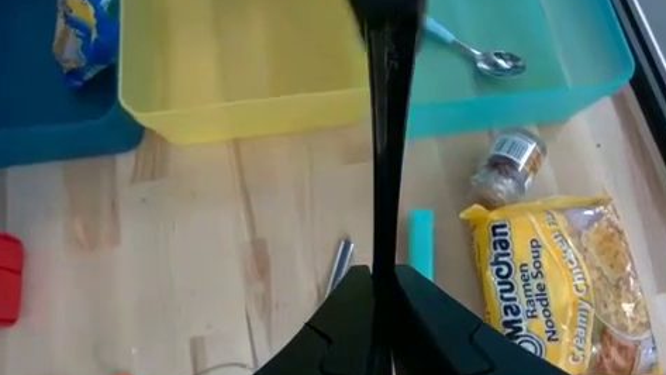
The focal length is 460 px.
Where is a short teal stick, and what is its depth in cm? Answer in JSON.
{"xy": [421, 244], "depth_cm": 34.6}
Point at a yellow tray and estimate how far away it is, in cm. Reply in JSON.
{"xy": [235, 59], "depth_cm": 40.4}
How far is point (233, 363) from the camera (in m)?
0.330
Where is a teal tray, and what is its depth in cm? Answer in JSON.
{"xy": [573, 47], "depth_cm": 41.0}
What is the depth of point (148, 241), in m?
0.355
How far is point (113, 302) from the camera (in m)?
0.341
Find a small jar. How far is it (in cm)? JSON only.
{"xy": [507, 167], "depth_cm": 34.1}
